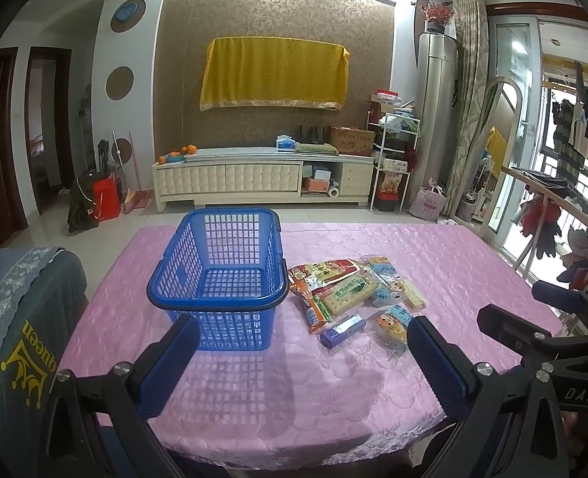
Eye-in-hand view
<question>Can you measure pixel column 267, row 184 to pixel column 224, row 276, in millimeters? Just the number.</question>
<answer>1361</answer>
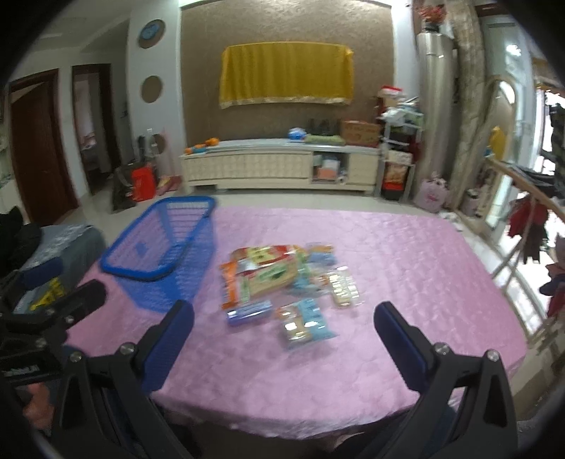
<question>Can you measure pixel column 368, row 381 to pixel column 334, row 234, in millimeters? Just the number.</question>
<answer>380</answer>
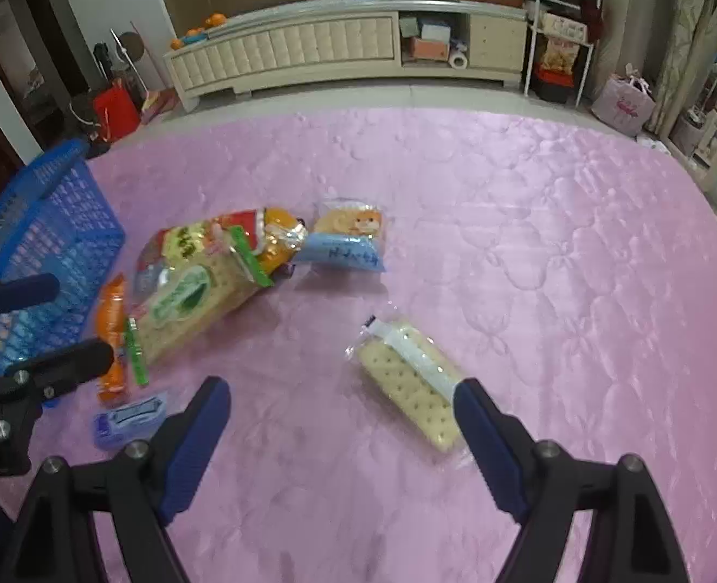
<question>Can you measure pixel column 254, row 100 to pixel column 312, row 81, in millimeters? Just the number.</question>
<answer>292</answer>
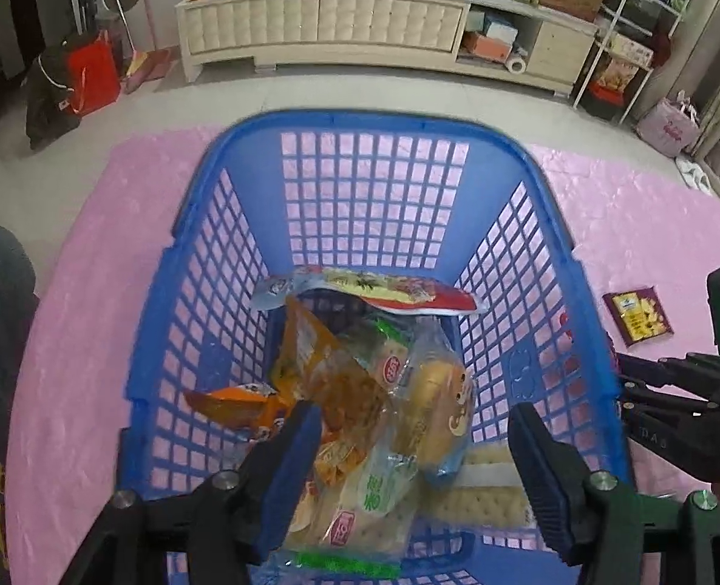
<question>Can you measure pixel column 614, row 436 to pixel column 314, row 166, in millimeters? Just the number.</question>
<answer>202</answer>
